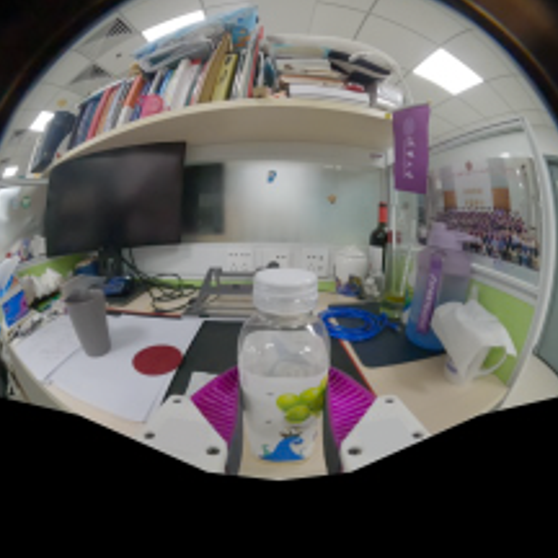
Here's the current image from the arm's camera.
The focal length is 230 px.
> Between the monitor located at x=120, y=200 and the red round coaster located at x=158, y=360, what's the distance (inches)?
around 20.1 inches
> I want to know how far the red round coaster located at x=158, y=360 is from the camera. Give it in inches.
around 11.9 inches
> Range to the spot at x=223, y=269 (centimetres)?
around 68.8 centimetres
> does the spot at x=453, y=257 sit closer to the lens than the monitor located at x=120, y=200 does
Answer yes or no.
yes
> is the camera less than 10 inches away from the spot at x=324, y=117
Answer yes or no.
no
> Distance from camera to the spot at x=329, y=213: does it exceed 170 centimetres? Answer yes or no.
no
